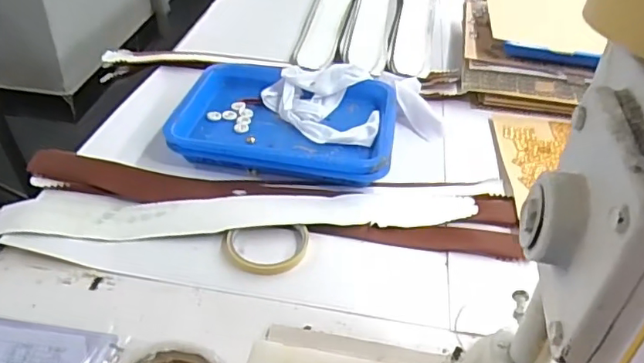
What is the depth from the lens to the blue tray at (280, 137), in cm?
75.7
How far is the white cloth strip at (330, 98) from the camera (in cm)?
78.2
